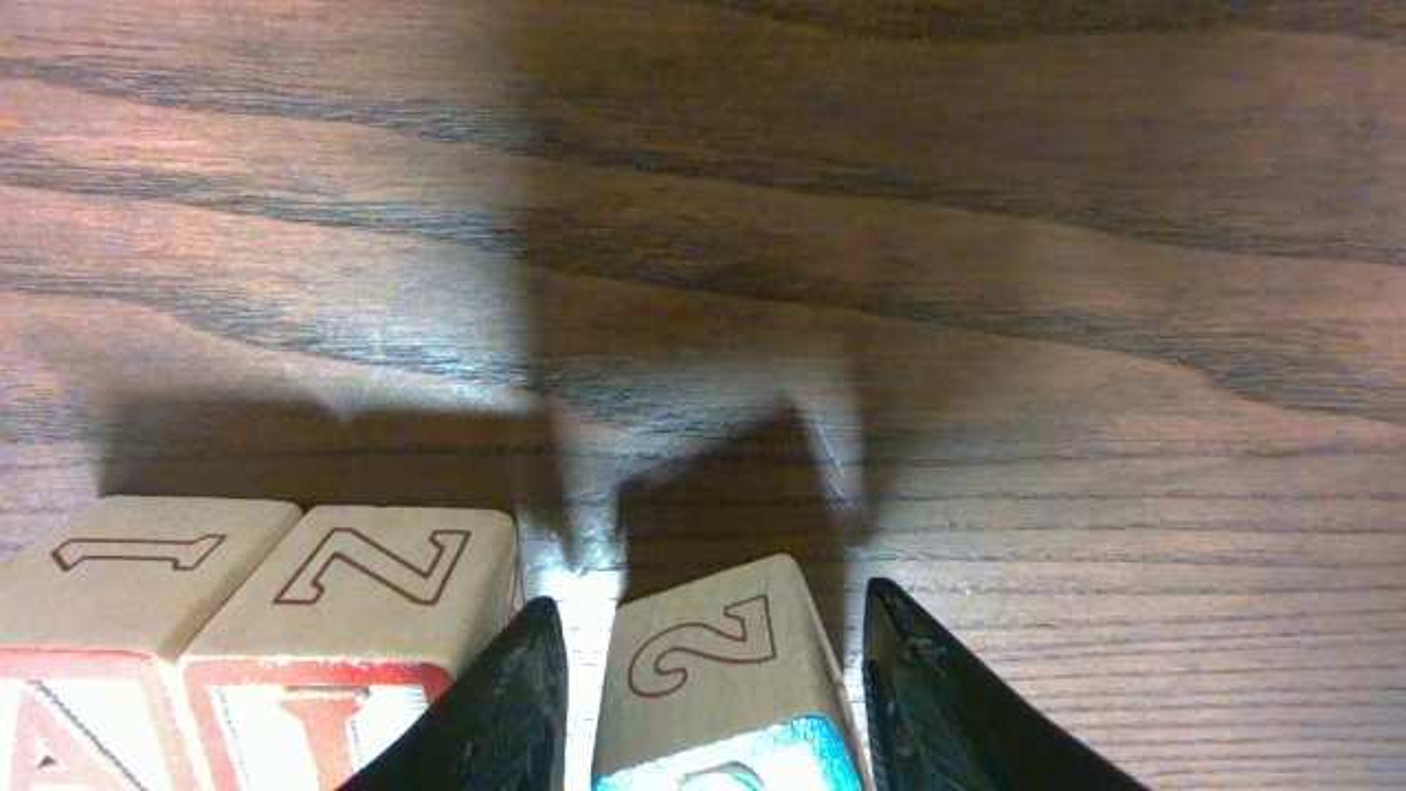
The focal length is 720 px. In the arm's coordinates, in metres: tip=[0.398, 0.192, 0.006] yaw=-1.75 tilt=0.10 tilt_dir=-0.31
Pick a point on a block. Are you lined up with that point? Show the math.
Block: at (378, 596)
Spot straight below the gripper: (694, 654)
Offset right in the picture ≈ -0.037 m
Offset up in the picture ≈ 0.014 m
Picture right, in the arm's axes = (cos(yaw), sin(yaw)) = (cos(-1.75), sin(-1.75)) = (-0.178, -0.984)
Picture up, in the arm's axes = (-sin(yaw), cos(yaw)) = (0.984, -0.178)
Move = offset right · picture right + offset up · picture up = -0.037 · (-0.178, -0.984) + 0.014 · (0.984, -0.178) = (0.020, 0.034) m
New position = tip + move = (0.398, 0.192) + (0.020, 0.034) = (0.418, 0.226) m
Distance to move = √(0.020² + 0.034²) = 0.039 m
Lined up (within 0.02 m)? 0.039 ≥ 0.02, so no
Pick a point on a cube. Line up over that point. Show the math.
Cube: at (726, 702)
Spot straight below the gripper: (694, 654)
Offset right in the picture ≈ 0.004 m
Offset up in the picture ≈ 0.005 m, ignoring height (the point only appears below the landing spot because of the viewpoint)
Picture right, in the arm's axes = (cos(yaw), sin(yaw)) = (cos(-1.75), sin(-1.75)) = (-0.178, -0.984)
Picture up, in the arm's axes = (-sin(yaw), cos(yaw)) = (0.984, -0.178)
Move = offset right · picture right + offset up · picture up = 0.004 · (-0.178, -0.984) + 0.005 · (0.984, -0.178) = (0.004, -0.005) m
New position = tip + move = (0.398, 0.192) + (0.004, -0.005) = (0.402, 0.187) m
Distance to move = √(0.004² + (-0.005)²) = 0.006 m
Lined up to begin with (within 0.02 m)? 0.006 < 0.02, so yes
